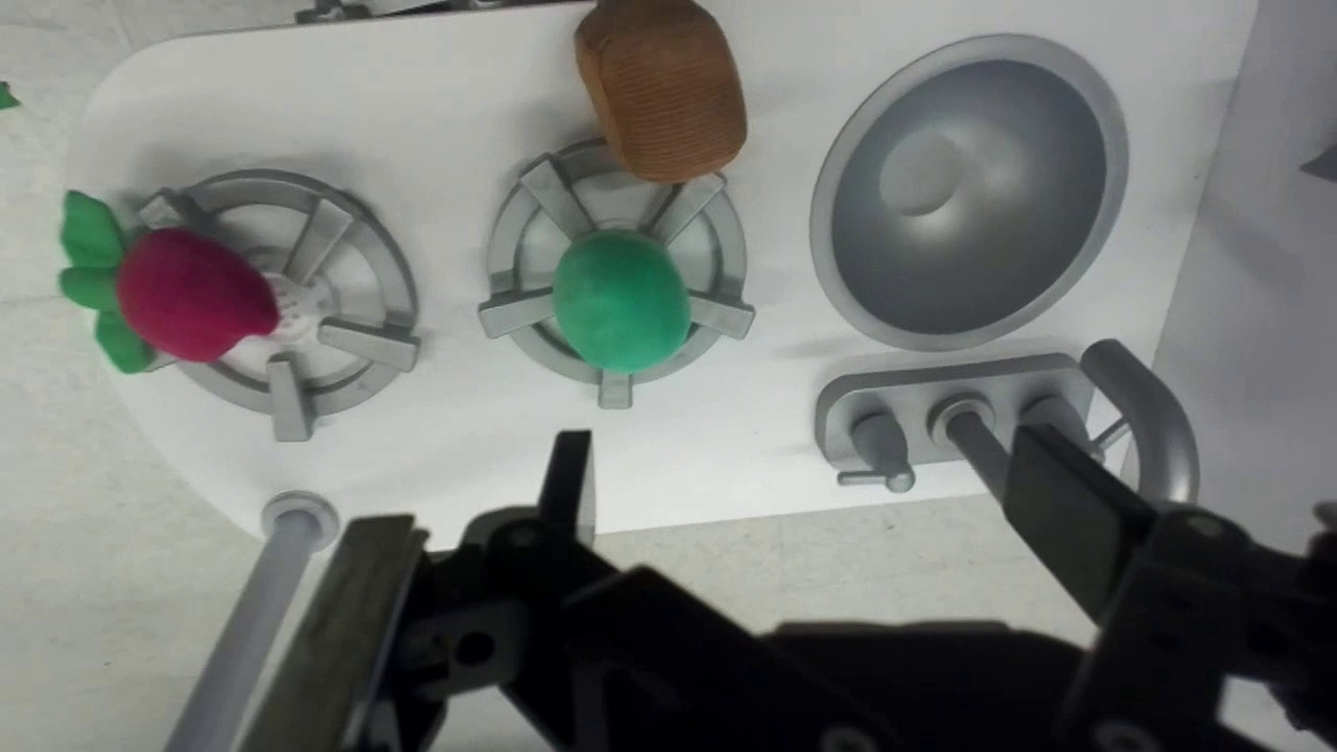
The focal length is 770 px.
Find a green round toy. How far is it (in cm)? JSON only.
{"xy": [619, 290], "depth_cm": 30.9}
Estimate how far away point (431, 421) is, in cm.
42.2
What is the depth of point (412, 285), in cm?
38.4
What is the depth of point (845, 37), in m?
0.342
